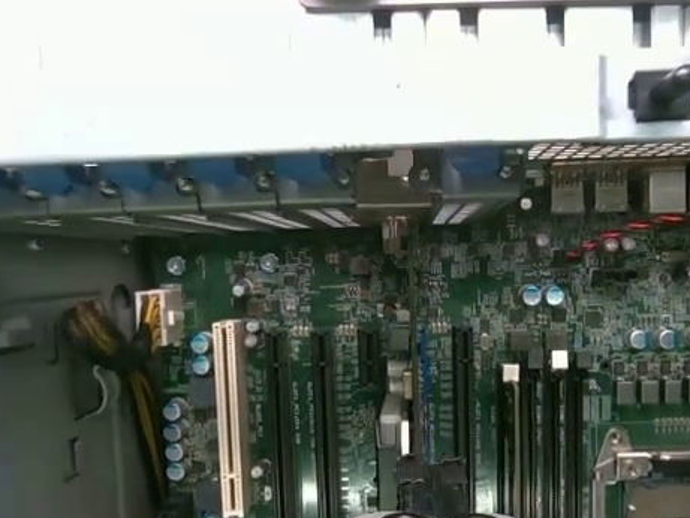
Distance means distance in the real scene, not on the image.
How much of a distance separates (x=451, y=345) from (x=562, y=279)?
5.7 cm

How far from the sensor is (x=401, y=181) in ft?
0.50

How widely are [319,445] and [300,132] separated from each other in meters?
0.18

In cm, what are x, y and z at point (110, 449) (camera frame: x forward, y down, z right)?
(24.0, 7.7, -9.4)

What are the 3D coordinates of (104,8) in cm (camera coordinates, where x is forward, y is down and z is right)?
(29.6, -11.7, -11.3)

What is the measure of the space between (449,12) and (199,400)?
21.1cm

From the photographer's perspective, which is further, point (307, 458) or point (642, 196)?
point (307, 458)

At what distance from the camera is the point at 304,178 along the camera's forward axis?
0.15 meters

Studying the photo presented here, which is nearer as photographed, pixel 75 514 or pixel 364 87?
pixel 364 87

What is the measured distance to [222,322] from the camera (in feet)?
0.84

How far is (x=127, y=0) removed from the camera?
0.29 meters

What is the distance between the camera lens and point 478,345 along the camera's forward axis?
0.26 meters

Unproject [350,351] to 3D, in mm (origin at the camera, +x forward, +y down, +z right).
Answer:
(262, 41, 3)

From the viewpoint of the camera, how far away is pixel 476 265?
0.26 meters

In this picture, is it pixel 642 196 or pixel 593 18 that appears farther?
pixel 593 18

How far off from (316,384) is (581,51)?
19.0cm

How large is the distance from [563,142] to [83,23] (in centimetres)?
26.4

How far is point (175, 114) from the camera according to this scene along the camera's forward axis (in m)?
0.12

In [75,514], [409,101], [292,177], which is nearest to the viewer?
[409,101]

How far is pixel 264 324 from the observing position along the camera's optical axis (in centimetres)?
26.6

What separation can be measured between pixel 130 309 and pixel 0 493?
0.10m

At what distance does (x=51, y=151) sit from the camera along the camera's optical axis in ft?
0.39

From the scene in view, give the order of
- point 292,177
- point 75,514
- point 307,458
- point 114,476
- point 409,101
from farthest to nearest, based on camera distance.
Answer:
point 307,458 → point 114,476 → point 75,514 → point 292,177 → point 409,101
